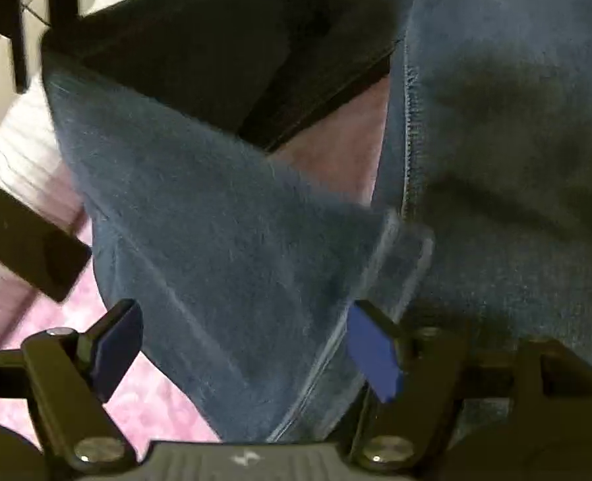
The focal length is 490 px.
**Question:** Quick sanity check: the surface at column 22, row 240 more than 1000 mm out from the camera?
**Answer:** No.

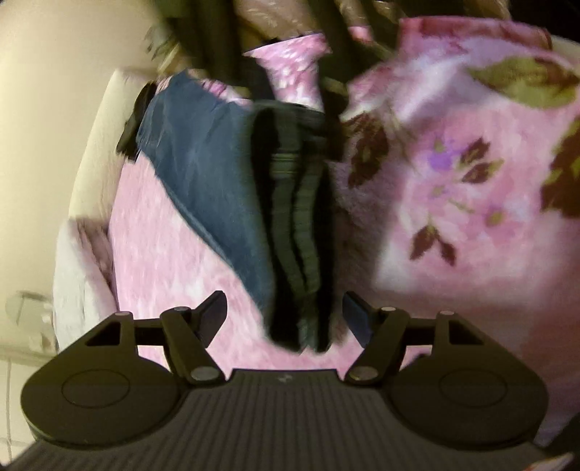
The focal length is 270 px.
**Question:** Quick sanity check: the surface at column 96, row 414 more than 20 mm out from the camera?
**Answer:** Yes.

